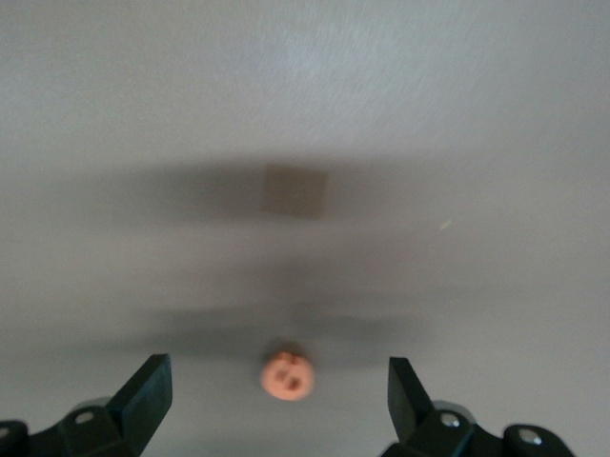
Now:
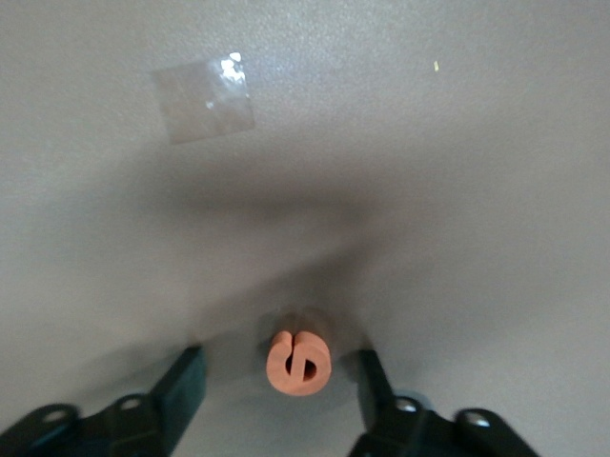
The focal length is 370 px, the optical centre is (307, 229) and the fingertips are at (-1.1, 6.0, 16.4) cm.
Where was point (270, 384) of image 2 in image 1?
[260, 383]
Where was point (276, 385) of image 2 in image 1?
[268, 386]
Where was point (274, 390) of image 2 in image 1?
[262, 389]
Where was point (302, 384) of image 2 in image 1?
[287, 391]
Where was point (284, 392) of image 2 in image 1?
[273, 394]
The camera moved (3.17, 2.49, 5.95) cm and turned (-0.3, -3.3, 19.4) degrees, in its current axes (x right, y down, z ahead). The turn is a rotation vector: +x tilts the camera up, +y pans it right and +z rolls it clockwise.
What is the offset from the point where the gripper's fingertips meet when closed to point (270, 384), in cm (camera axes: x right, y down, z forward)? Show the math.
Same point in image 1: (260, 383)
Lens distortion: small
Without the rotation = (260, 383) rotated by (0.3, 3.3, -19.4) degrees = (334, 384)
Disparity in x = 334 − 270 = 64 px
Pixels from centre = 334 − 307 = 27 px
Depth = (focal length × move right − pixels from centre × move ahead) / disparity = (370 × 3.17 − 27 × 5.95) / 64 = (1172.9 − 160.65) / 64 = 1012.25 / 64 = 15.8 cm
Right of the camera = (x − centre x) × depth / focal length = (270 − 307) × 15.8 / 370 = -1.6 cm
Down from the camera = (y − centre y) × depth / focal length = (384 − 229) × 15.8 / 370 = 6.6 cm
From the fingertips = (right, down, depth) − fingertips = (-1.6, 6.6, 15.8) − (-1.1, 6.0, 16.4) = (-0.5, 0.6, -0.6) cm
Between the fingers? yes
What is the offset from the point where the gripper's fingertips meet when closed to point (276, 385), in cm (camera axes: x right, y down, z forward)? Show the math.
Same point in image 1: (268, 386)
Lens distortion: small
Without the rotation = (268, 386) rotated by (0.3, 3.3, -19.4) degrees = (343, 384)
Disparity in x = 343 − 276 = 67 px
Pixels from centre = 343 − 307 = 36 px
Depth = (focal length × move right − pixels from centre × move ahead) / disparity = (370 × 3.17 − 36 × 5.95) / 67 = (1172.9 − 214.2) / 67 = 958.7 / 67 = 14.3 cm
Right of the camera = (x − centre x) × depth / focal length = (276 − 307) × 14.3 / 370 = -1.2 cm
Down from the camera = (y − centre y) × depth / focal length = (385 − 229) × 14.3 / 370 = 6.0 cm
From the fingertips = (right, down, depth) − fingertips = (-1.2, 6.0, 14.3) − (-1.1, 6.0, 16.4) = (-0.1, 0.0, -2.1) cm
Between the fingers? yes
